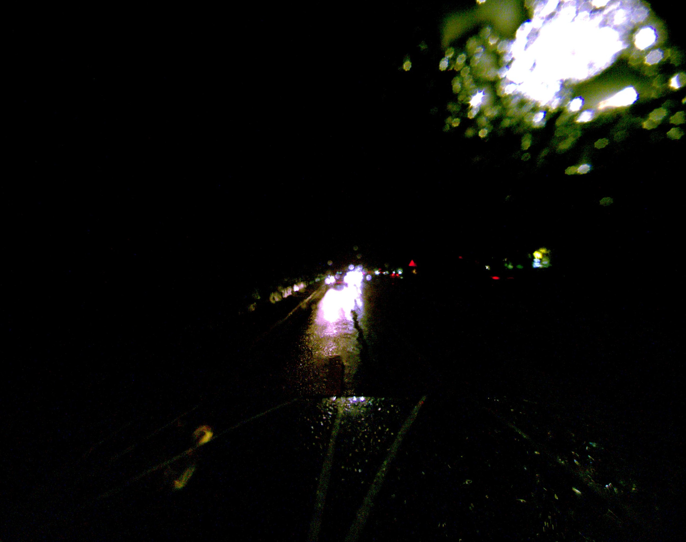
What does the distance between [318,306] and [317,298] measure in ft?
11.1

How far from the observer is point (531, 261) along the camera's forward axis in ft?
208

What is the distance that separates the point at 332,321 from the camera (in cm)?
803

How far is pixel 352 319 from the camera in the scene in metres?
8.36

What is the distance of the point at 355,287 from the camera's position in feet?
74.8

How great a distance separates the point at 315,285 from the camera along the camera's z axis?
23.0 m

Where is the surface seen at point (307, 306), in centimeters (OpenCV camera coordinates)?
(-178, 158, 1170)

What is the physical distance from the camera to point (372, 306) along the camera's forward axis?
37.3 ft

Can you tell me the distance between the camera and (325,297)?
15.2 meters

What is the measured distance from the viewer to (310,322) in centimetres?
809

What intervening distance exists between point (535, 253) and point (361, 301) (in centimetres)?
7775

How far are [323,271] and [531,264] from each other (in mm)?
57203

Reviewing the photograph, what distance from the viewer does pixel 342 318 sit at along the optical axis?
8.56 m

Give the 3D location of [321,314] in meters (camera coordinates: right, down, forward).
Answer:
(-0.92, 1.61, 9.52)

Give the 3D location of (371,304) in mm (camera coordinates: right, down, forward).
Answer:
(1322, 1479, 11597)
